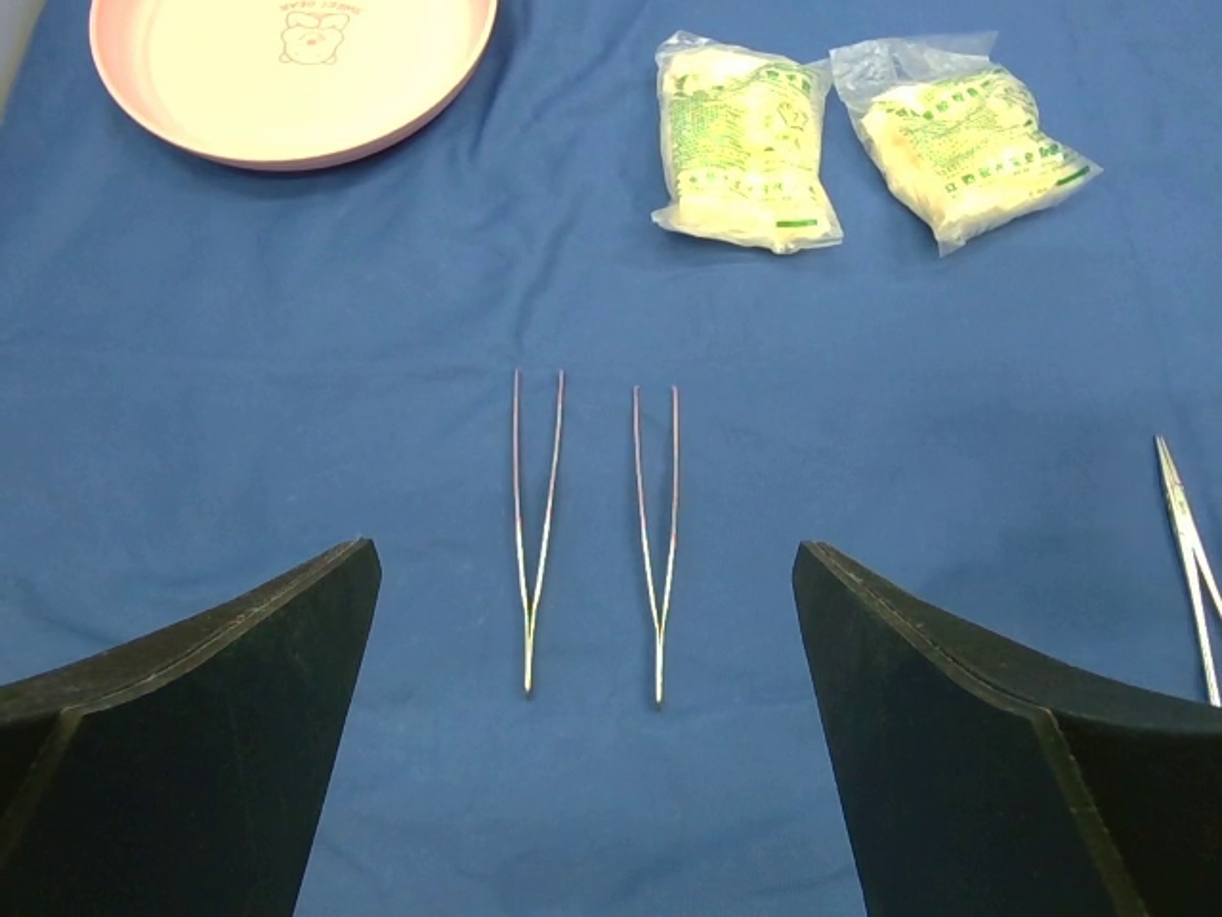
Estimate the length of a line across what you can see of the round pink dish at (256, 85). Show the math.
Actual size ~ 17.5 cm
Edges: (105, 85), (463, 85)
Size in the image = 463 - 105 = 358 px
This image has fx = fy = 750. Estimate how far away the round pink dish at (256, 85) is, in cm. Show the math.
Depth = focal length * actual size / size in the image = 750 * 17.5 / 358 = 36.7 cm
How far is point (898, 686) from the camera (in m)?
0.10
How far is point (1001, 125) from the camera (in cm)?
34.0
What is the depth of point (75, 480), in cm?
31.6
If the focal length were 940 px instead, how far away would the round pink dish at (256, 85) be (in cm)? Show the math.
Depth = focal length * actual size / size in the image = 940 * 17.5 / 358 = 45.9 cm
